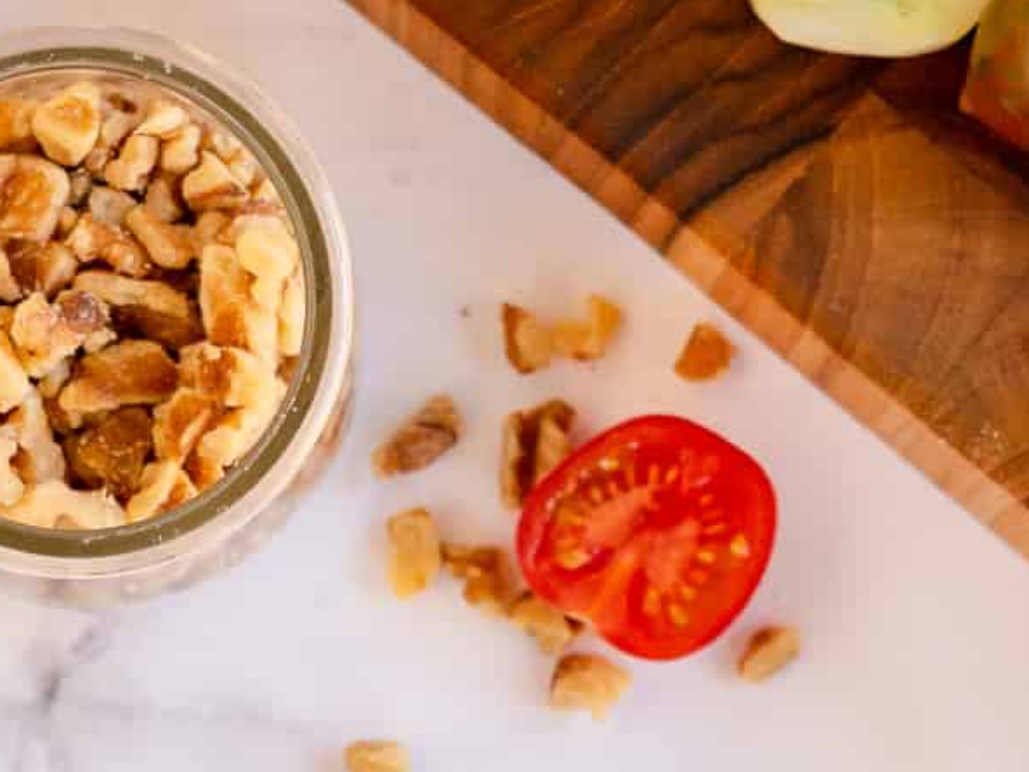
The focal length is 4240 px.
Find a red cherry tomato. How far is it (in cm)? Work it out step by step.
Pixel: (649, 535)
Endpoints: (519, 562), (778, 509)
Span in pixels = sqrt((778 - 519)**2 + (562 - 509)**2) = 264 px
True span ~ 3.4 cm
Depth = focal length * true span / span in pixels = 4240 * 3.4 / 264 = 54.6 cm
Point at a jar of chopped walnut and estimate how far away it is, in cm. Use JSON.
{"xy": [85, 313], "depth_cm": 52.9}
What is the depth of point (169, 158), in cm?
53.5
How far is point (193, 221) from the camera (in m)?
0.54
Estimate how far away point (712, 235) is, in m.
0.53
